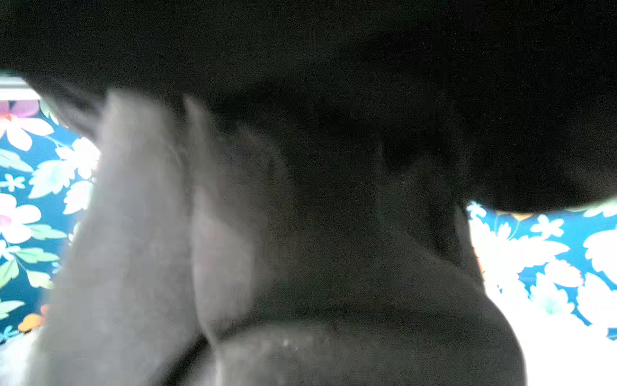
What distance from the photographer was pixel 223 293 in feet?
0.186

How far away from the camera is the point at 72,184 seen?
0.438 meters

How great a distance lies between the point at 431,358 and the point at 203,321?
0.059 m

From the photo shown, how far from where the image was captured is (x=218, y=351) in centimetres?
5.4

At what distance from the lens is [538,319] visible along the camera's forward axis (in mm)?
259

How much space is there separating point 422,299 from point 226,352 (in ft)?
0.171

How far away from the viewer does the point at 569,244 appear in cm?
31.1

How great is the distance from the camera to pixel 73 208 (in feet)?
1.448

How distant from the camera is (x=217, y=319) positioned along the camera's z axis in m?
0.056

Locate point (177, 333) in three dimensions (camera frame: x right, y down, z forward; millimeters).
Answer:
(-39, 37, 57)

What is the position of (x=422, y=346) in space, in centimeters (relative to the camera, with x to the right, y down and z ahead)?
(2.5, 3.8, 5.5)

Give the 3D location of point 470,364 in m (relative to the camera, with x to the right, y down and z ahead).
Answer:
(0.041, 0.046, 0.059)

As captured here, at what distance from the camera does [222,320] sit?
5.6 cm

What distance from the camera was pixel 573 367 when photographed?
214 millimetres
